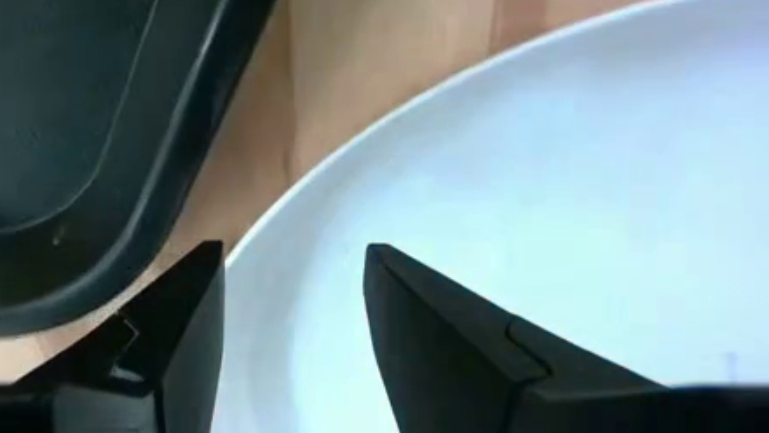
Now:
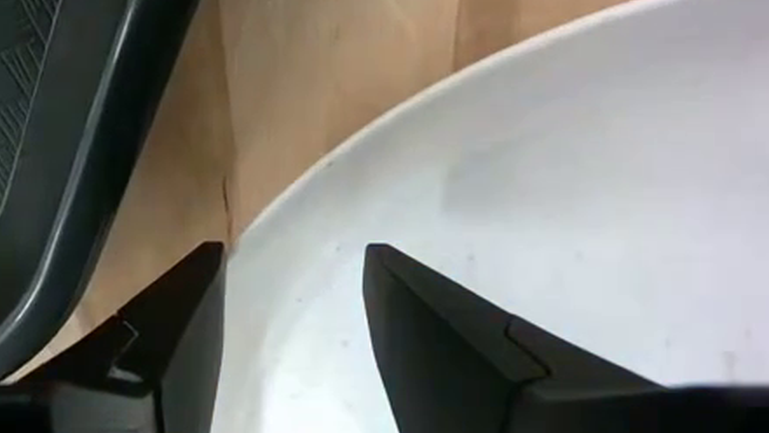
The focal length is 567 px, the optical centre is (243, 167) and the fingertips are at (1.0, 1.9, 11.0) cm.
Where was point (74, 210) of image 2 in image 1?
[158, 184]
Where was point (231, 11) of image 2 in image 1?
[298, 9]
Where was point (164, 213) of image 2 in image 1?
[232, 178]
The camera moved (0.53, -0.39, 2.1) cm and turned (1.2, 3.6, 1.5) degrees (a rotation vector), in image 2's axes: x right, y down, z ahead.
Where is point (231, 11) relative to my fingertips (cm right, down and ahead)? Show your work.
In image 1: (298, 9)
Lens distortion: small
Corrected for the turn = (298, 9) rotated by (-1.2, -3.6, -1.5) degrees = (258, 21)
Parallax in x = 258 - 231 = 27 px
Pixels from centre = 258 - 243 = 15 px
Depth = (focal length * move right - pixels from centre * move ahead) / parallax = (567 * 0.53 - 15 * 2.1) / 27 = (300.51 - 31.5) / 27 = 269.01 / 27 = 10.0 cm
Right of the camera = (x - centre x) * depth / focal length = (231 - 243) * 10.0 / 567 = -0.2 cm
Down from the camera = (y - centre y) * depth / focal length = (11 - 167) * 10.0 / 567 = -2.8 cm
Offset = (right, down, depth) - fingertips = (-0.2, -2.8, 10.0) - (1.0, 1.9, 11.0) = (-1.2, -4.7, -1.0) cm
Between the fingers? no
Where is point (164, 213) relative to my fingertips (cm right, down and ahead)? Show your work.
In image 1: (232, 178)
Lens distortion: small
Corrected for the turn = (232, 178) rotated by (-1.2, -3.6, -1.5) degrees = (197, 191)
Parallax in x = 197 - 164 = 33 px
Pixels from centre = 197 - 243 = -46 px
Depth = (focal length * move right - pixels from centre * move ahead) / parallax = (567 * 0.53 - (-46) * 2.1) / 33 = (300.51 - (-96.6)) / 33 = 397.11 / 33 = 12.0 cm
Right of the camera = (x - centre x) * depth / focal length = (164 - 243) * 12.0 / 567 = -1.7 cm
Down from the camera = (y - centre y) * depth / focal length = (213 - 167) * 12.0 / 567 = 1.0 cm
Offset = (right, down, depth) - fingertips = (-1.7, 1.0, 12.0) - (1.0, 1.9, 11.0) = (-2.7, -0.9, 1.0) cm
Between the fingers? maybe
